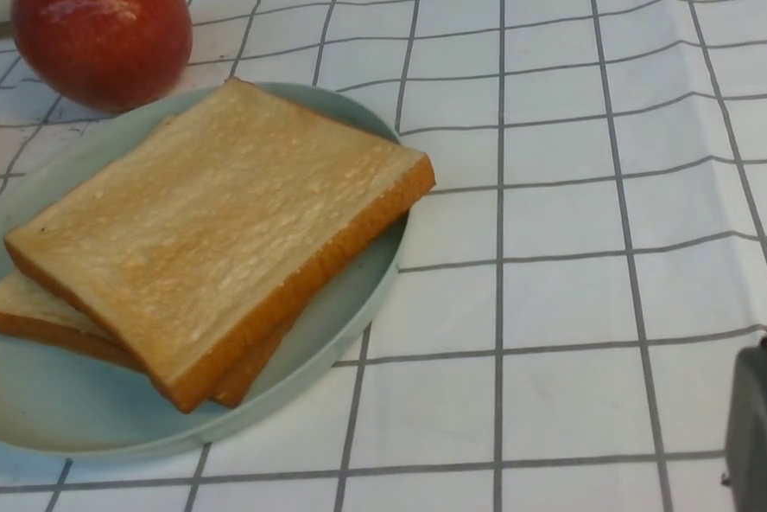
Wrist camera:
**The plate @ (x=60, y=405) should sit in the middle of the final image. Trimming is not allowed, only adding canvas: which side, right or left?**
Left

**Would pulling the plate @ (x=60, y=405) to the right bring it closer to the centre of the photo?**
Yes

